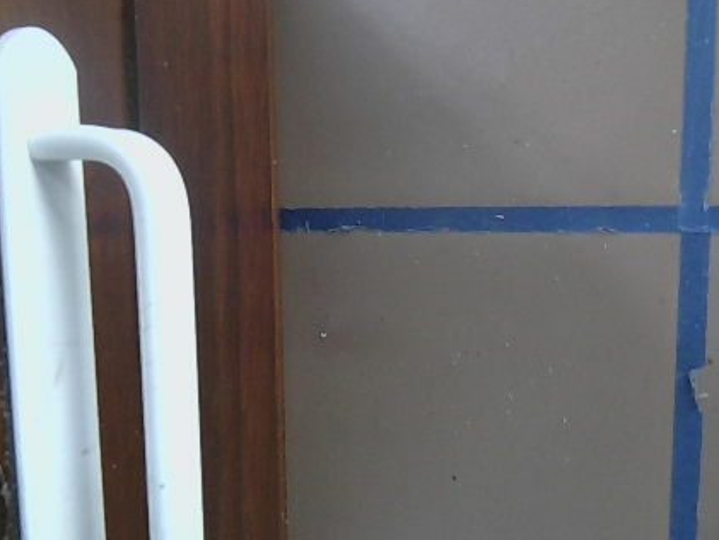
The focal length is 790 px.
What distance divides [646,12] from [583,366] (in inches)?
5.11

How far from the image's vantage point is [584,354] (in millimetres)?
303

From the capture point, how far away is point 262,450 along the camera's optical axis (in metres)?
0.308

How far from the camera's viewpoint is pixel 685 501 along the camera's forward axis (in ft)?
0.978

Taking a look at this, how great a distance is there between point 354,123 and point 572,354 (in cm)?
12.4

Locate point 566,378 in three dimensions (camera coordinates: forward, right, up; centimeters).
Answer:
(30.6, 7.9, -4.2)

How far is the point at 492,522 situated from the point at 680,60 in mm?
187

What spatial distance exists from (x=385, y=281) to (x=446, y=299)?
0.085ft

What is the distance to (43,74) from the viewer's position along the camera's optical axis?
6.61 inches

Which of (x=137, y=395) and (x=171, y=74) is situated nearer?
(x=137, y=395)

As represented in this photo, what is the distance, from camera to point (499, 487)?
1.036 feet

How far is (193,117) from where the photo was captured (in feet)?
0.813

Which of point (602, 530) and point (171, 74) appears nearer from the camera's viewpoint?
point (171, 74)

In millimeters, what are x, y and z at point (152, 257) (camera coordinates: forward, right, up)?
(161, -42, 3)

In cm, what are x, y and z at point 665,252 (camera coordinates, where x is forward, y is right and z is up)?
(29.3, 11.1, 0.6)

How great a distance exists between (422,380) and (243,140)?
11.8cm

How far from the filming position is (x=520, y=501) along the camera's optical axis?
314mm

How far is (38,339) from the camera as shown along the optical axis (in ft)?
0.551

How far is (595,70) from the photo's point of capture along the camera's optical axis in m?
0.294

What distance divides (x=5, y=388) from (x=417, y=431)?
191 millimetres

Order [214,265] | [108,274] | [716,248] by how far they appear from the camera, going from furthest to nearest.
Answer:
[716,248], [214,265], [108,274]

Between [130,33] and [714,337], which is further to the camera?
[714,337]

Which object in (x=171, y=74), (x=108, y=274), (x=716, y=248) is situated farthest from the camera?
(x=716, y=248)
